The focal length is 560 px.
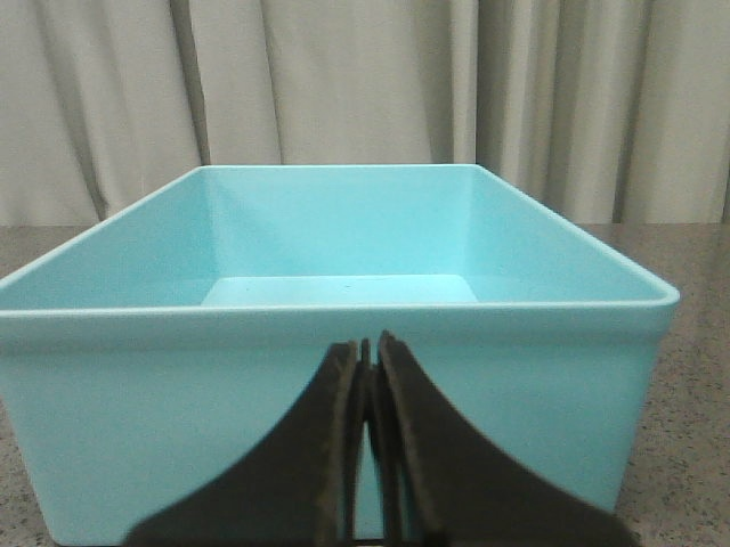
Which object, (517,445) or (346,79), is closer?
(517,445)

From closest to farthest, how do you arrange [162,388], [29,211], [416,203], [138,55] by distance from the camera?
[162,388] < [416,203] < [138,55] < [29,211]

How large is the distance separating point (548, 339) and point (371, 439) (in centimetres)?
8.9

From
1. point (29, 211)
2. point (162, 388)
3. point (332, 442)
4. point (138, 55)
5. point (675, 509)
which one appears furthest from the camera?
point (29, 211)

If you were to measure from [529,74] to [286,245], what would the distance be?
36.1 centimetres

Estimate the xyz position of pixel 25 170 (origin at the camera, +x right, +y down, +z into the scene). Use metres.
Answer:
(-0.397, -0.091, 0.658)

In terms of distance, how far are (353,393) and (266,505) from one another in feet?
0.135

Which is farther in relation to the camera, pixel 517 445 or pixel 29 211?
pixel 29 211

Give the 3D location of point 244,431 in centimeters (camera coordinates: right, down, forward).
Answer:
(-4.2, 6.3, 19.3)

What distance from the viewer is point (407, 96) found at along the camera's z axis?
640mm

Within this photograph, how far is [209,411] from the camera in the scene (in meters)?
0.190

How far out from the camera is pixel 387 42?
0.624 m

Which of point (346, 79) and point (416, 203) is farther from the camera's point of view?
point (346, 79)

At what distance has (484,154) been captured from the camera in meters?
0.693

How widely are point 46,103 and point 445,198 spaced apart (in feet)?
1.533

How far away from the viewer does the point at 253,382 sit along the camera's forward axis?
18.6 cm

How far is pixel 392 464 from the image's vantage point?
0.309 ft

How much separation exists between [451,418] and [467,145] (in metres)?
0.598

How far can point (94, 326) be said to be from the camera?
0.177 m

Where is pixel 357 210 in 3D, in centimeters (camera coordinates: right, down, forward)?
(-0.7, -3.3, 47.9)

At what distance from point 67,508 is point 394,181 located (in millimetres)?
336

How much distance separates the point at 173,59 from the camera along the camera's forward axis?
62.1 centimetres

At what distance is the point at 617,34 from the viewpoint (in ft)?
2.065
